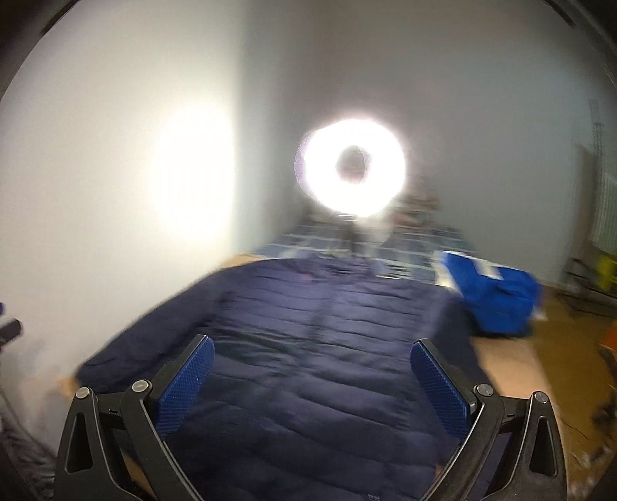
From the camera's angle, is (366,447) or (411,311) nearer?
(366,447)

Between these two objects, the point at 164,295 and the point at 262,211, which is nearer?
the point at 164,295

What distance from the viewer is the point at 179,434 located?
24.0 centimetres

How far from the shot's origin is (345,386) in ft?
1.053

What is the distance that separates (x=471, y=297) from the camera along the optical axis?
431 millimetres

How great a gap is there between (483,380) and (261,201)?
2.779ft

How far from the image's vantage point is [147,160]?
0.334 m

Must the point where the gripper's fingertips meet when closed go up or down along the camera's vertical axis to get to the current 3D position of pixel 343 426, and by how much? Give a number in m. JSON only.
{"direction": "down", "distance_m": 0.173}

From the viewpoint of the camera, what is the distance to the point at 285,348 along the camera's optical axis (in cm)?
41.2

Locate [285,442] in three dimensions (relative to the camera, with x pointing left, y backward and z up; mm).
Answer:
(32, -243, -229)

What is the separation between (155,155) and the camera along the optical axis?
1.147 feet

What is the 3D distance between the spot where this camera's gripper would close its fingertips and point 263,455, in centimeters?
24.2

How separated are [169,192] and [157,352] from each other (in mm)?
329

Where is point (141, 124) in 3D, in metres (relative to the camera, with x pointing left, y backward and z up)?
(0.301, -0.287, 0.251)

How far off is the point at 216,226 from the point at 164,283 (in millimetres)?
228

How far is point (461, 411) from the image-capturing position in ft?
0.185

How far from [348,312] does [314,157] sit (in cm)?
46.4

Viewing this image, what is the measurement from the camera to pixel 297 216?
1.230 meters

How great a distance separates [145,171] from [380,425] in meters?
0.564

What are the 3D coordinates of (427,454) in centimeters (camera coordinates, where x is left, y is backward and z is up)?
(-15.6, -21.0, -25.0)

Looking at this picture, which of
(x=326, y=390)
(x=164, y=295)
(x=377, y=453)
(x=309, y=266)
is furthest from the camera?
(x=309, y=266)

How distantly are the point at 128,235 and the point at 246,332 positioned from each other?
0.965 ft

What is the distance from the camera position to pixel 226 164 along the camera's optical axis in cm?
59.2

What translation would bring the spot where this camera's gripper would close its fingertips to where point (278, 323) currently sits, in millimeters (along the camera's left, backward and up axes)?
(65, -346, -82)

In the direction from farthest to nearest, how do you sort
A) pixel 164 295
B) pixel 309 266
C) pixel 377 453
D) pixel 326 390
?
pixel 309 266 > pixel 164 295 > pixel 326 390 > pixel 377 453

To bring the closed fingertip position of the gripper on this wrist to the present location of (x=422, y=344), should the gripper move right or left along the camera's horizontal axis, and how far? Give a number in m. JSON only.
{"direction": "right", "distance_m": 0.050}
